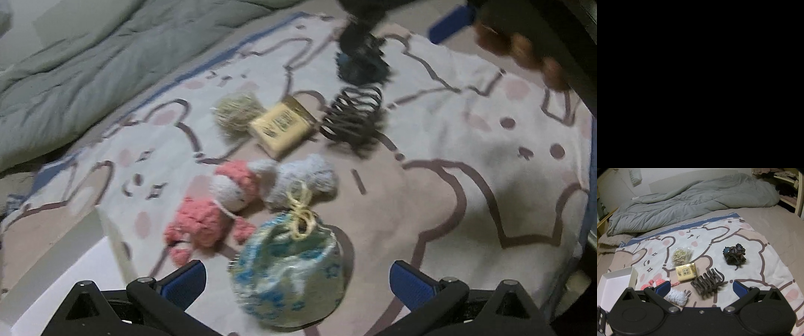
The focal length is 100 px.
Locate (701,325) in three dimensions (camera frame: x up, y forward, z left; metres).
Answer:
(-0.036, 0.043, 0.001)

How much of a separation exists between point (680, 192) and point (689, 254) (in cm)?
82.4

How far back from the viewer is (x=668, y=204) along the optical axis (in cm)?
72.1

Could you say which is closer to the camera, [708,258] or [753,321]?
[753,321]

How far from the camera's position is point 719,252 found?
401mm

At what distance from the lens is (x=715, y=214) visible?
2.181ft

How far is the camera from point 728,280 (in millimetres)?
306

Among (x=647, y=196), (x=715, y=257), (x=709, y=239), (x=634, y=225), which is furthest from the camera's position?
(x=647, y=196)

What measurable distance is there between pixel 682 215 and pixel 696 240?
1.096ft

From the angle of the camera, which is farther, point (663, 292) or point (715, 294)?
point (715, 294)

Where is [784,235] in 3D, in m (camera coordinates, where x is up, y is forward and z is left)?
(0.138, 0.411, -0.489)

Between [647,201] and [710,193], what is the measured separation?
2.080 feet

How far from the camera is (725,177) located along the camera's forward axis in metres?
0.74

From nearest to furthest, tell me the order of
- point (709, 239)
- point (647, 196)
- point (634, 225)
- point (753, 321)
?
point (753, 321), point (709, 239), point (634, 225), point (647, 196)

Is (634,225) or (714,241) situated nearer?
(714,241)

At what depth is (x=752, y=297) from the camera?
0.07 m

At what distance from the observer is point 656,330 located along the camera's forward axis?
0.04 m

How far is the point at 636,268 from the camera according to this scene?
1.383ft

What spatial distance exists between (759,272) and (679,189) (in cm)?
103.0

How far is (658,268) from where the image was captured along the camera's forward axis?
1.286ft

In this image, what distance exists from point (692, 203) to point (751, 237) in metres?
0.53

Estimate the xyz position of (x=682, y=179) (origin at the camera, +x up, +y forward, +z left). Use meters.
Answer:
(0.913, 0.825, 0.224)

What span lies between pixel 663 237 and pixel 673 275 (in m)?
0.28
